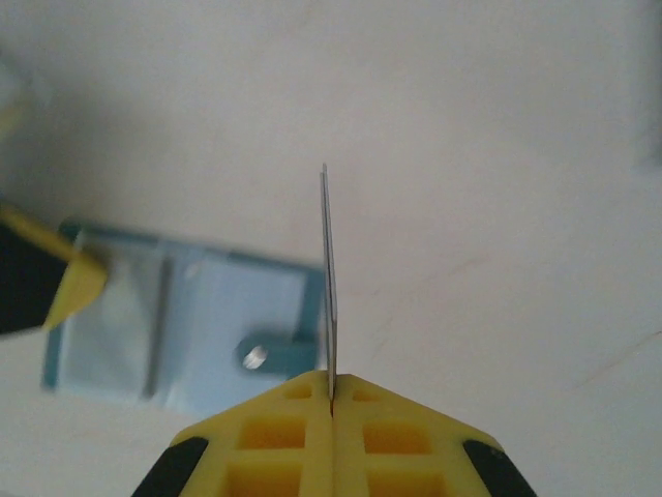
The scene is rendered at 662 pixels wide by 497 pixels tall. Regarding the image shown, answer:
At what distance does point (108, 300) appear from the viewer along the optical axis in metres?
0.241

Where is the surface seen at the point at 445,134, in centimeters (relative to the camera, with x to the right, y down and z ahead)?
(6.4, -6.3, 22.4)

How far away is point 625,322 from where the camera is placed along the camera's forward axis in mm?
239

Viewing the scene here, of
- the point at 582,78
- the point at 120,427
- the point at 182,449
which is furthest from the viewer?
the point at 120,427

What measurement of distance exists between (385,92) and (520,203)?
9.8 cm

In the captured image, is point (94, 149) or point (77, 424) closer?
point (94, 149)

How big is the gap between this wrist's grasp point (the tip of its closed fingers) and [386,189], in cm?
15.4

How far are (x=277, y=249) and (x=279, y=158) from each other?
0.051 metres

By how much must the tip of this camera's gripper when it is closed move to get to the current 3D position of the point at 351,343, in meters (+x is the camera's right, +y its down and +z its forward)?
(0.012, 0.023, 0.150)

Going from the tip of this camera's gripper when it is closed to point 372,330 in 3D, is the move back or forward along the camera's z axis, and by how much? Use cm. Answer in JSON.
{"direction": "forward", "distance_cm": 14.9}

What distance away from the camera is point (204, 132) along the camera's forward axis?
226mm

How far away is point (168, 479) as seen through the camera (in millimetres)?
53

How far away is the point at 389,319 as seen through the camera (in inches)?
9.51

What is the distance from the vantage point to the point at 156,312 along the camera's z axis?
9.53 inches

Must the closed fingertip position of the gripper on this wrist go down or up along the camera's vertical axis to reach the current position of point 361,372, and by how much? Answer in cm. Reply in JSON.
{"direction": "down", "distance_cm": 4.2}

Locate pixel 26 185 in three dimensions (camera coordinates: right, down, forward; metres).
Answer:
(-0.174, -0.036, 0.232)

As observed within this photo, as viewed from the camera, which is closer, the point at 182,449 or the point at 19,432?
the point at 182,449

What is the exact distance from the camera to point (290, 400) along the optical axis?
0.077 metres

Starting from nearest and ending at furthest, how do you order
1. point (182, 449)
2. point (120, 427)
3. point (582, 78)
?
point (182, 449), point (582, 78), point (120, 427)

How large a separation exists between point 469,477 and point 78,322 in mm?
255

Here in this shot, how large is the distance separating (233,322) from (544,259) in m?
0.186

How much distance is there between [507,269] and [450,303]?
3.8 centimetres

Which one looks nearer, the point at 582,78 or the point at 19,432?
the point at 582,78

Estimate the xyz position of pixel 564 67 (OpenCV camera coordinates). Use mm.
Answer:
(126, -97, 216)

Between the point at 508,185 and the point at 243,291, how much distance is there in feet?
0.536

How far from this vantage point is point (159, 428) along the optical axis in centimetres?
25.6

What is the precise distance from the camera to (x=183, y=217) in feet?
0.766
